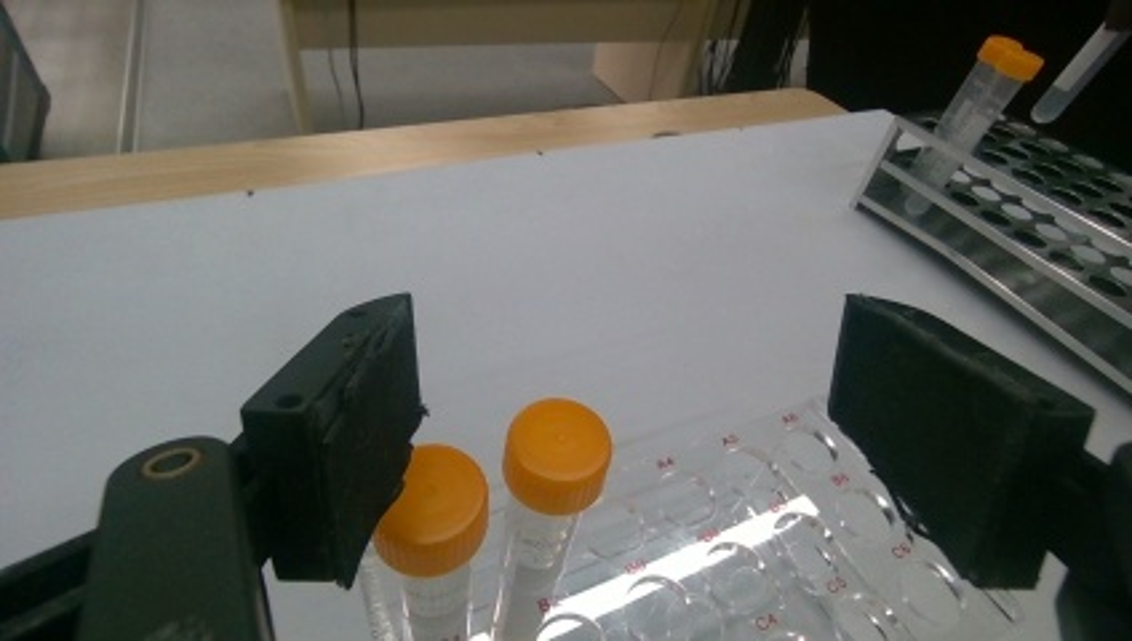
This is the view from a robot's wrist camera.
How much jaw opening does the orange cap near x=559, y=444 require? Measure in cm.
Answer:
1.9 cm.
